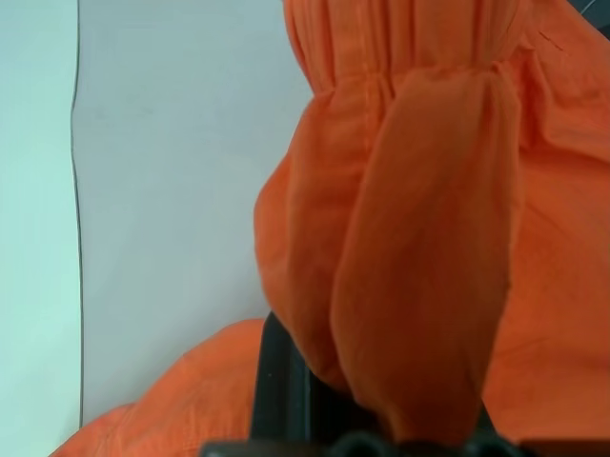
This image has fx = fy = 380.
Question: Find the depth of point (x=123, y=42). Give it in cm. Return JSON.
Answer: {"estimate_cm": 37.3}

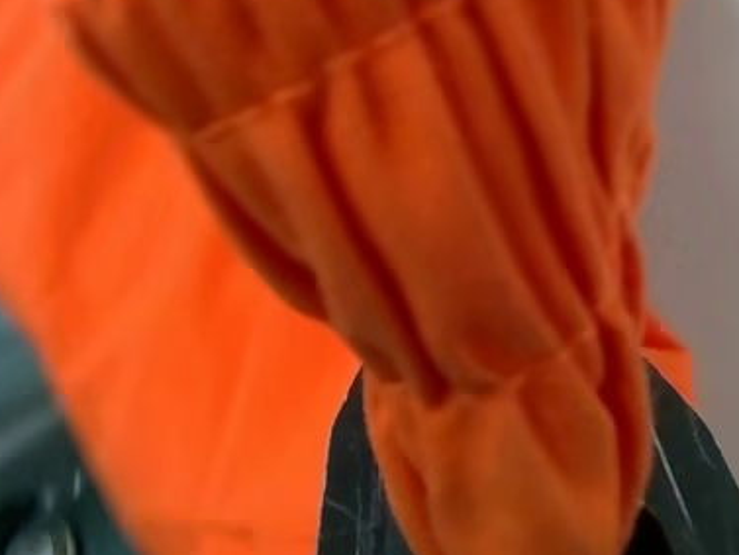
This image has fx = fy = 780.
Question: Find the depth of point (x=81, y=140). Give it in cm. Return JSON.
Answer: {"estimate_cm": 17.6}

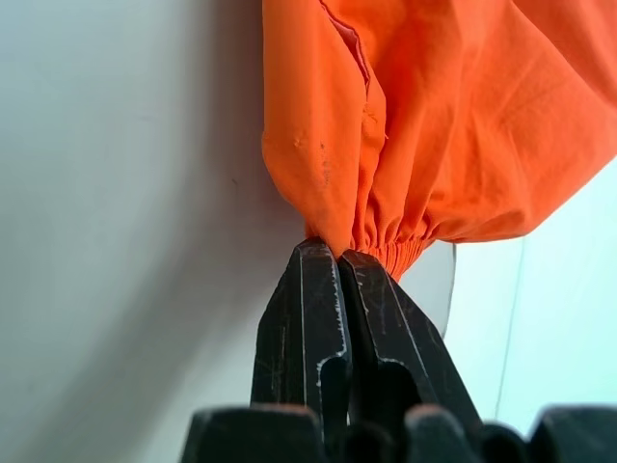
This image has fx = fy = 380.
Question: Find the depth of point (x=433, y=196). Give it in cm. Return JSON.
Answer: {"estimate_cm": 12.1}

